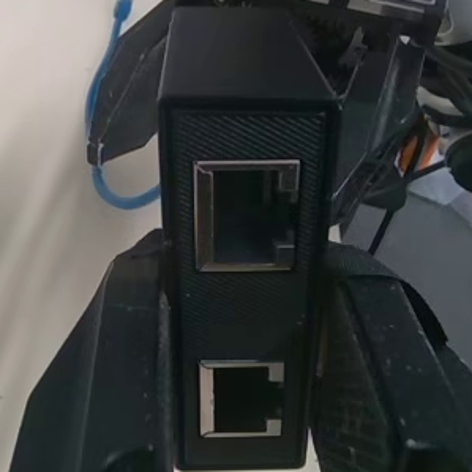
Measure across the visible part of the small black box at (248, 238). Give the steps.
Real size ≈ 2.0 cm
Endpoints: (166, 238), (325, 238)
Size in pixels = 325 − 166 = 159 px
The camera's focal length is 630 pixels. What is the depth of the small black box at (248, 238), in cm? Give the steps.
Depth = focal length × real size / size in pixels = 630 × 2.0 / 159 = 7.9 cm
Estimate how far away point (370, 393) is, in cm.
6.4
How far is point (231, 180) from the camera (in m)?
0.077
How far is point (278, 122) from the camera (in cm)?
7.4
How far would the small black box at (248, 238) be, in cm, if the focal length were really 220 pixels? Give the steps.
Depth = focal length × real size / size in pixels = 220 × 2.0 / 159 = 2.8 cm
